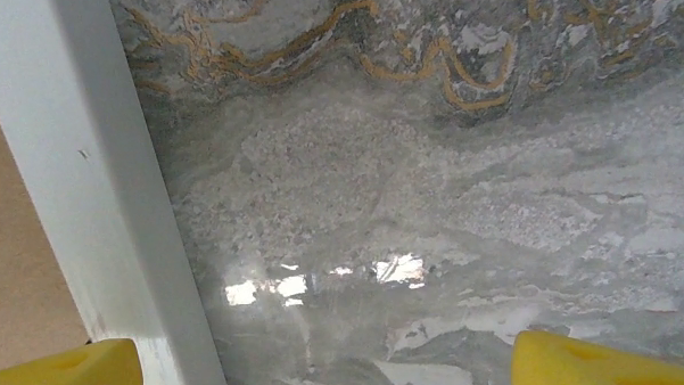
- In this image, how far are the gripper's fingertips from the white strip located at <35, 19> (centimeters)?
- approx. 9 centimeters
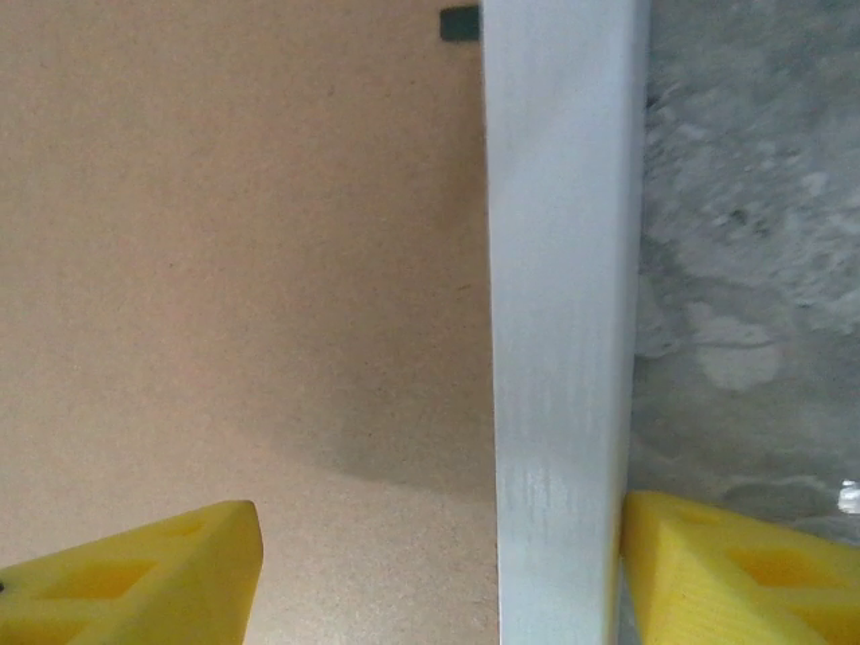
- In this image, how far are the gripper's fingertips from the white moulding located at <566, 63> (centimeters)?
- approx. 8 centimeters
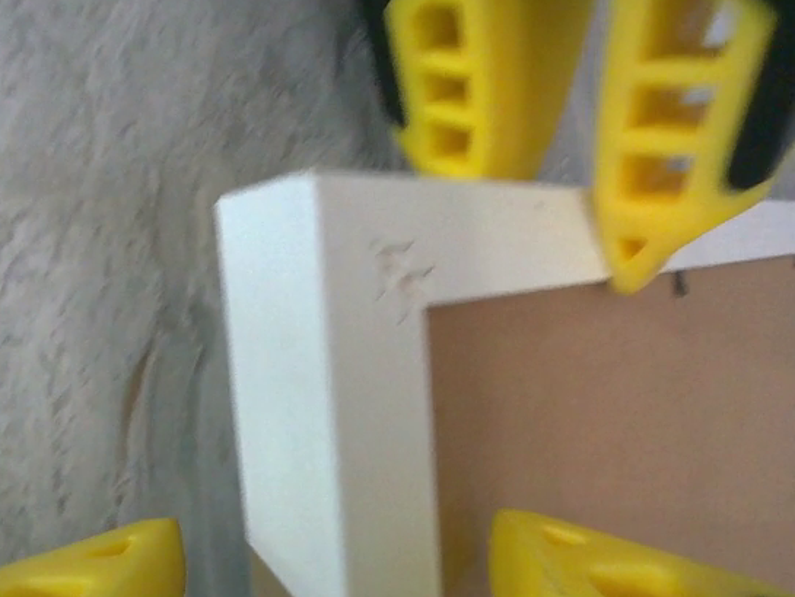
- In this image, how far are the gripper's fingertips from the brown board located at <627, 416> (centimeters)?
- approx. 8 centimeters
